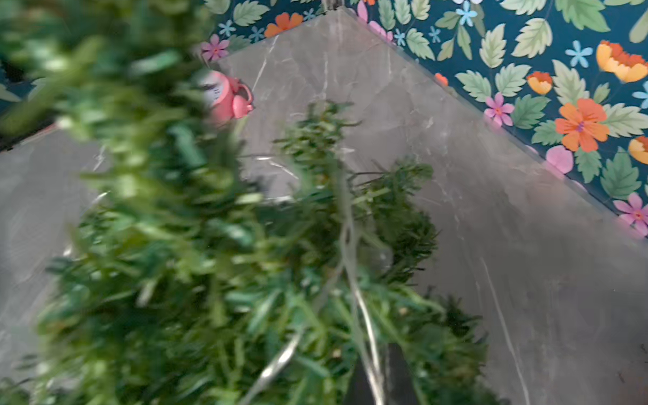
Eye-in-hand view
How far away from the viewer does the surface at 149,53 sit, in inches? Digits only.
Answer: 2.5
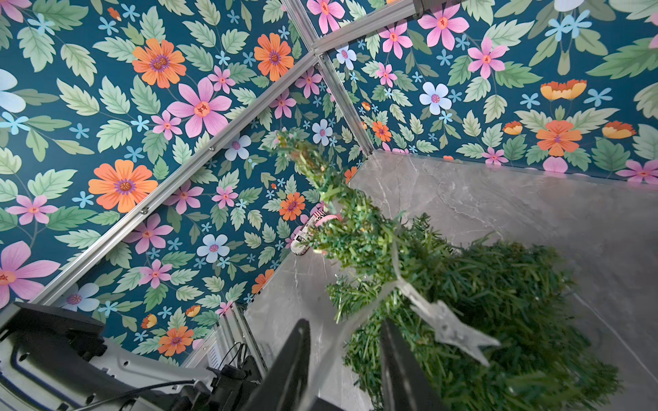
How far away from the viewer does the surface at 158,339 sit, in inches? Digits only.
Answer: 26.7
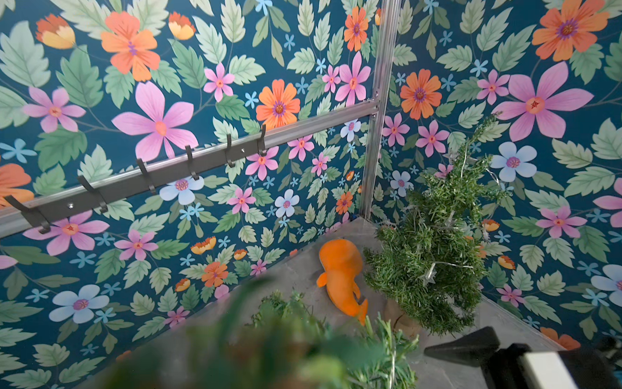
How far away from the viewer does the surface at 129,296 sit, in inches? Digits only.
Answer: 20.6
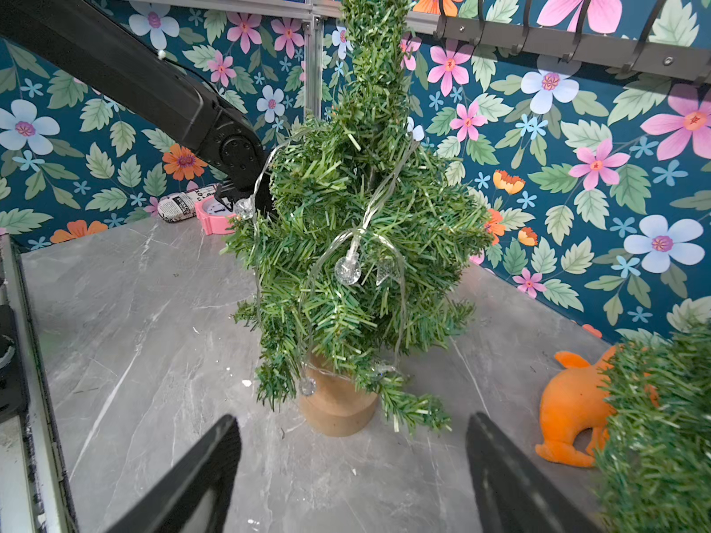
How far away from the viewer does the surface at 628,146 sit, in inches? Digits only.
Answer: 18.1
